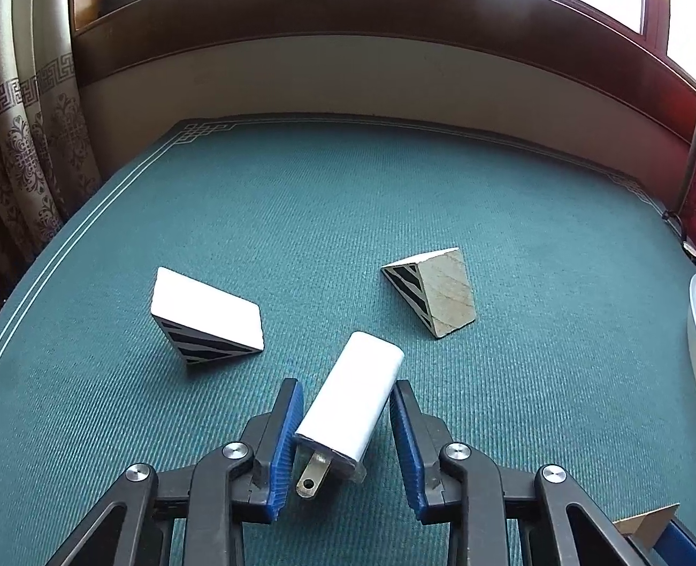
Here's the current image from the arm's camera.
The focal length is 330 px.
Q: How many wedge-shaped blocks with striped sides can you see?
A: Two blocks.
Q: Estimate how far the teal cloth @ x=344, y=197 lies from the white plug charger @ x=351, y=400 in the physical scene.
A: 7.6 in
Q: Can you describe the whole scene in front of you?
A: A ribbed teal surface with a pale line along its border has a white plug charger and two wedge-shaped blocks with black-striped sides on it. The charger sits between the blue-padded fingers of my gripper. Behind the surface are a pale panel with reddish-brown wood trim and a patterned curtain at the left.
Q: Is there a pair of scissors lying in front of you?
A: No, there isn't.
